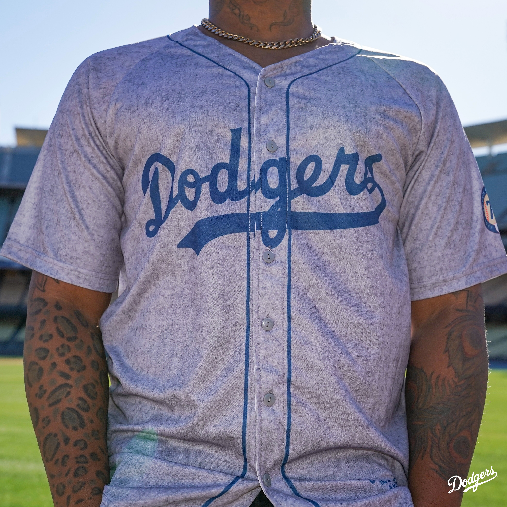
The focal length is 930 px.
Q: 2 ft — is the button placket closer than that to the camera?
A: no
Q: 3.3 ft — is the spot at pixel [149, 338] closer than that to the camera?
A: no
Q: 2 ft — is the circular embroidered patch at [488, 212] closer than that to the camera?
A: no
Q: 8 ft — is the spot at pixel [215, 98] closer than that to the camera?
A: yes
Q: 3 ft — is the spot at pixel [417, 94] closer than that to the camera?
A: no
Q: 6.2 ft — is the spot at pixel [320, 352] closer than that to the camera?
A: yes
